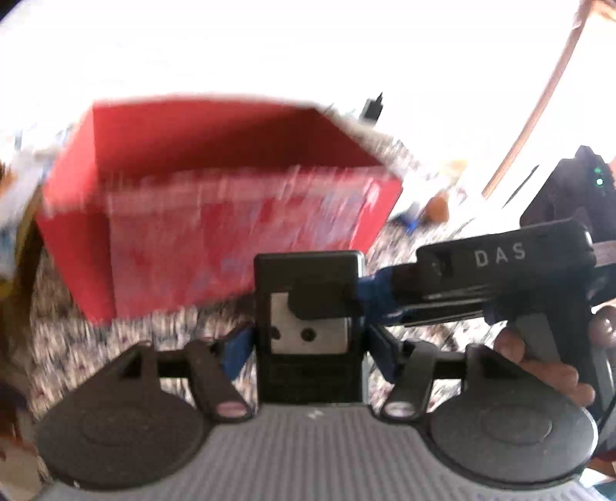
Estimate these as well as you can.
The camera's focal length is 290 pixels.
The depth of the grey metal plate @ (308, 328) is 12.0 cm.
From the viewpoint of this photo, the open red brocade-covered box @ (216, 216) is 17.8 cm away.
As for point (355, 154) and point (206, 37), the farther away is point (206, 37).
The range from the camera to point (402, 360) is 9.2 cm.
Seen from the camera, point (191, 311) lies at a depth of 24.5 cm.
Seen from the camera, point (263, 219) lies at a depth of 20.1 cm.
